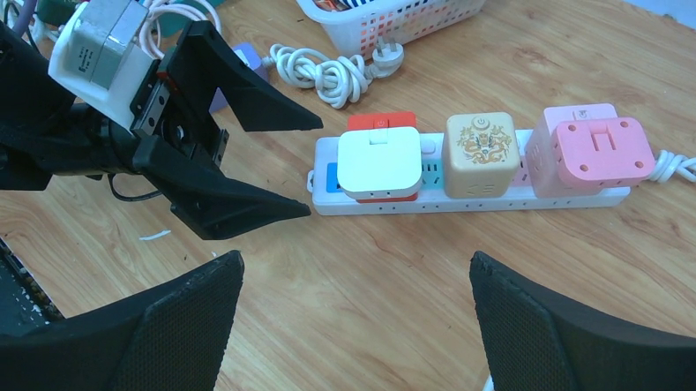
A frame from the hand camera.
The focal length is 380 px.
If the long white power strip were exchanged with the beige cube located at (479, 149), would the long white power strip have to travel rightward in the camera's view? Answer: yes
Scanning the image right to left, which of the long white power strip or the beige cube located at (479, 149) would the arm reach last? Answer: the long white power strip
